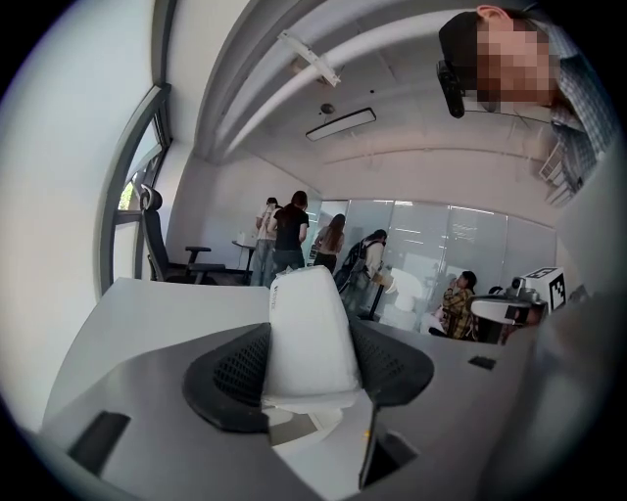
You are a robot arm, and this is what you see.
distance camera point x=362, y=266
Around 2199 millimetres.

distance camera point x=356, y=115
Around 1518 millimetres.

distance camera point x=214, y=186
Around 2313 millimetres.

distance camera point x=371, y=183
Around 3164 millimetres.

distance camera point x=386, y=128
Around 2185 millimetres.

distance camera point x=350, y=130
Around 2528 millimetres.

